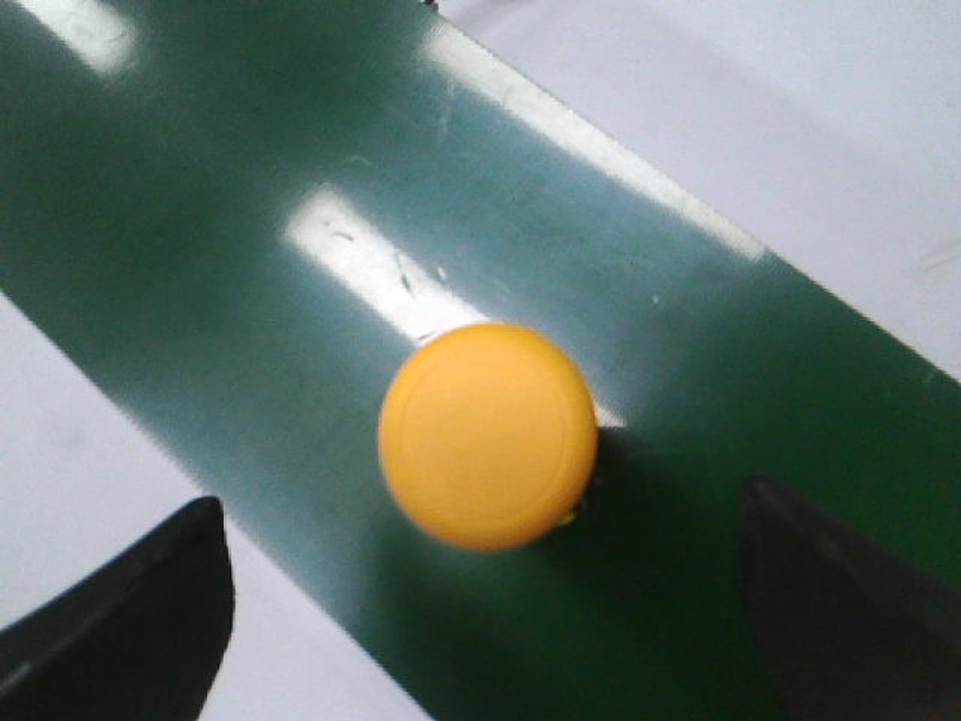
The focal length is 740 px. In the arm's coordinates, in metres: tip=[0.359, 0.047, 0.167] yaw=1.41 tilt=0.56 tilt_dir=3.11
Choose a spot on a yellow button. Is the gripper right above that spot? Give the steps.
Yellow button: at (488, 433)
Where the gripper would land: (497, 544)
Gap right in the picture ≈ -0.001 m
Gap up in the picture ≈ 0.018 m
Picture right, in the arm's axes = (cos(yaw), sin(yaw)) = (cos(1.41), sin(1.41)) = (0.160, 0.987)
Picture up, in the arm's axes = (-sin(yaw), cos(yaw)) = (-0.987, 0.160)
Move = gap right · picture right + gap up · picture up = -0.001 · (0.160, 0.987) + 0.018 · (-0.987, 0.160) = (-0.018, 0.002) m
Target = tip + move = (0.359, 0.047) + (-0.018, 0.002) = (0.341, 0.049) m
Distance to move = √((-0.018)² + 0.002²) = 0.018 m
Lined up (within 0.02 m)? 0.018 < 0.02, so yes
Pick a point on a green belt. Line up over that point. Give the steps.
Green belt: at (182, 226)
Where the gripper would land: (497, 544)
Gap right in the picture ≈ -0.097 m
Gap up in the picture ≈ 0.089 m
Picture right, in the arm's axes = (cos(yaw), sin(yaw)) = (cos(1.41), sin(1.41)) = (0.160, 0.987)
Picture up, in the arm's axes = (-sin(yaw), cos(yaw)) = (-0.987, 0.160)
Move = gap right · picture right + gap up · picture up = -0.097 · (0.160, 0.987) + 0.089 · (-0.987, 0.160) = (-0.103, -0.081) m
Target = tip + move = (0.359, 0.047) + (-0.103, -0.081) = (0.256, -0.034) m
Distance to move = √((-0.103)² + (-0.081)²) = 0.131 m
Already lined up (within 0.02 m)? 0.131 ≥ 0.02, so no
